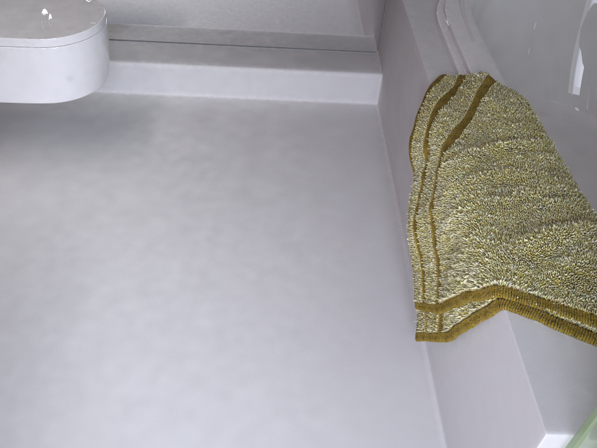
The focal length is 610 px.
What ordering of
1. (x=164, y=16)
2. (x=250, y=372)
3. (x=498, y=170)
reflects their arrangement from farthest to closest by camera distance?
(x=164, y=16)
(x=250, y=372)
(x=498, y=170)

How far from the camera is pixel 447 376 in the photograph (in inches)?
52.2

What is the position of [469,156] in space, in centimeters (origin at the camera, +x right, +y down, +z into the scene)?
(36, -14, 127)

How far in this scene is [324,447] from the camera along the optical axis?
4.27ft

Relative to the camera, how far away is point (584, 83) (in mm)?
2155

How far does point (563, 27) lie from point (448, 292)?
1.38 m

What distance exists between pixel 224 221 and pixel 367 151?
1.97 feet

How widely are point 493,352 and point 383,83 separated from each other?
4.48 ft

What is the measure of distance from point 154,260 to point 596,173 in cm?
141

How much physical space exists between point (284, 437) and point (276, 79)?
4.48 ft

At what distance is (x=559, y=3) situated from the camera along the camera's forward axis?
6.83 feet

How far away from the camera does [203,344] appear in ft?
4.84

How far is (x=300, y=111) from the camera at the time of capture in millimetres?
2256

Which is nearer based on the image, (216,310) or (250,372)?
(250,372)

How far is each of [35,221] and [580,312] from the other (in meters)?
1.44

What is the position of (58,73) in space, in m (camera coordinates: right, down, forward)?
(-0.68, -0.43, 1.72)

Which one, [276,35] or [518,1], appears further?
[276,35]

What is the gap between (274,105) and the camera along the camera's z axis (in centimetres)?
227

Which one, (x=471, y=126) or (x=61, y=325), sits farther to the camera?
(x=61, y=325)

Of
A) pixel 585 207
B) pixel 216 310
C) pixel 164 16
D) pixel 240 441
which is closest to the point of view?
pixel 585 207

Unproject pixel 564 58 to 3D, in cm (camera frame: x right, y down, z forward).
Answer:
(94, -59, 216)

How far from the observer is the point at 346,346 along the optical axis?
149 centimetres

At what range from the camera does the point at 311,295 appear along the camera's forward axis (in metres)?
1.61
